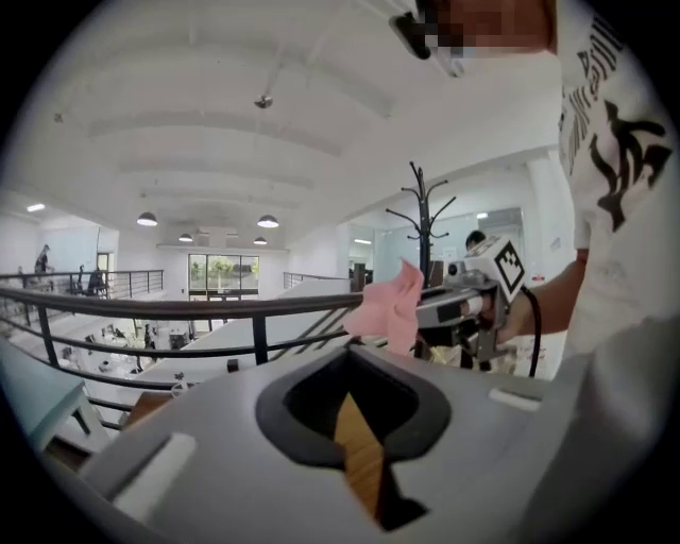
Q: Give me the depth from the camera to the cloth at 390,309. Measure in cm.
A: Roughly 18.2 centimeters.
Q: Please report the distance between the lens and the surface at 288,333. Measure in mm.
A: Depth: 2149 millimeters.
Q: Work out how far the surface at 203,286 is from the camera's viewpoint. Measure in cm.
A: Looks like 543.3 centimeters.
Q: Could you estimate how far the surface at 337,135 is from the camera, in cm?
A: Looks like 245.9 centimeters.
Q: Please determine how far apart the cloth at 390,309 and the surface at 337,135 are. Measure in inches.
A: My estimate is 134.2 inches.
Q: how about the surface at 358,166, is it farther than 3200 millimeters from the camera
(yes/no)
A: no
